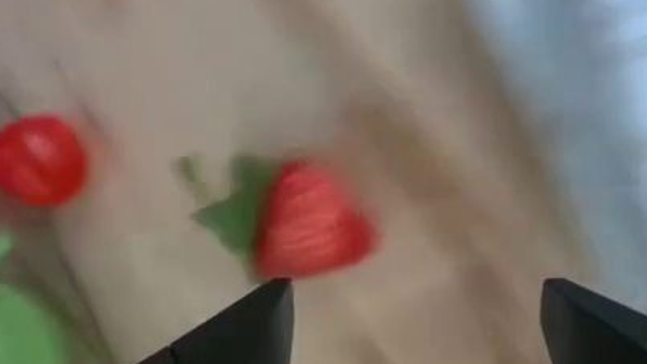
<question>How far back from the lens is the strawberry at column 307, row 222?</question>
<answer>14.8 centimeters.</answer>
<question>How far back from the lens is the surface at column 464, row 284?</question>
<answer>15.4 centimeters.</answer>
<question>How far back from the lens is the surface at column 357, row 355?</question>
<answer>16.7 centimeters.</answer>
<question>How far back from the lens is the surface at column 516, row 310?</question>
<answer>15.2 centimeters.</answer>
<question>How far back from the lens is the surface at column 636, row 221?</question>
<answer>12.5 centimeters.</answer>
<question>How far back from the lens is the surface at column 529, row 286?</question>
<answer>14.9 centimeters.</answer>
